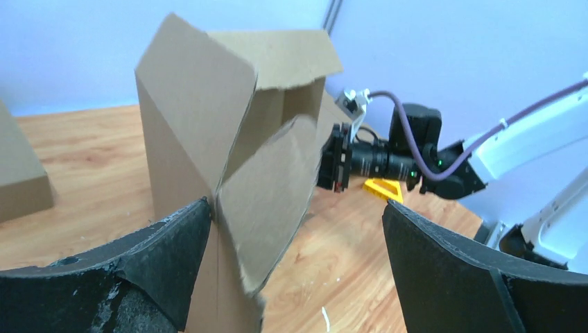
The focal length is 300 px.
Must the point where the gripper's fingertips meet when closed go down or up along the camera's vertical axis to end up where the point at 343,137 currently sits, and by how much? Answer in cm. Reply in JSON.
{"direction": "up", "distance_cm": 6.5}

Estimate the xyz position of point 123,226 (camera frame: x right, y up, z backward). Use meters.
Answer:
(-0.250, -0.081, -0.421)

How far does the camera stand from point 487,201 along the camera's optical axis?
79.2 centimetres

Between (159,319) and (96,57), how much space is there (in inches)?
25.32

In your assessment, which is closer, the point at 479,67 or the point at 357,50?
the point at 479,67

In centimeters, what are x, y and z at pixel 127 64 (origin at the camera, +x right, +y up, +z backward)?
(-35.6, 21.8, -61.5)

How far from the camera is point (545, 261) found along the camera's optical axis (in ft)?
1.435

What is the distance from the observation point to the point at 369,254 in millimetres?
534

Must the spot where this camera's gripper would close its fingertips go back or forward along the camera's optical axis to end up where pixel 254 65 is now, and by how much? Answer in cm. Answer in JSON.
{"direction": "forward", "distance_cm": 14.8}

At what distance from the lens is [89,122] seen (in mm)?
565

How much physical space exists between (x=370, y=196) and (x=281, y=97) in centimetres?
33.6

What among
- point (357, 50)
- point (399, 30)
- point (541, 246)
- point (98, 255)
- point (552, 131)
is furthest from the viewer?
point (357, 50)

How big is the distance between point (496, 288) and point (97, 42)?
69.9 cm

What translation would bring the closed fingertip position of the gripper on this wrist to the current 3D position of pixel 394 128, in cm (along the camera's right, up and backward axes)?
(13.8, 7.6, -28.0)

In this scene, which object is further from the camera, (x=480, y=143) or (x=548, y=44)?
(x=548, y=44)

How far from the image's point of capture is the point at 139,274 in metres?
0.081

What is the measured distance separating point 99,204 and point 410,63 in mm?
793

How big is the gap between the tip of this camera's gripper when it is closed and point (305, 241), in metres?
0.377

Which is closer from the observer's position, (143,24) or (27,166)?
(27,166)

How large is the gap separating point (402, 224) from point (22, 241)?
1.493 ft

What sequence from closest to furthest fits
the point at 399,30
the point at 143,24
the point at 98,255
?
the point at 98,255 < the point at 143,24 < the point at 399,30

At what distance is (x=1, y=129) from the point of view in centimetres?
40.7

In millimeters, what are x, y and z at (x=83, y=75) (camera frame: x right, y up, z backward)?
(-417, 180, -572)

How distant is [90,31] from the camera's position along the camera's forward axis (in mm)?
537

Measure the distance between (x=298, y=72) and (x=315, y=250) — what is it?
30.0 centimetres

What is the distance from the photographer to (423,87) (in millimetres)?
818

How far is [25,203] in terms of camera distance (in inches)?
14.90
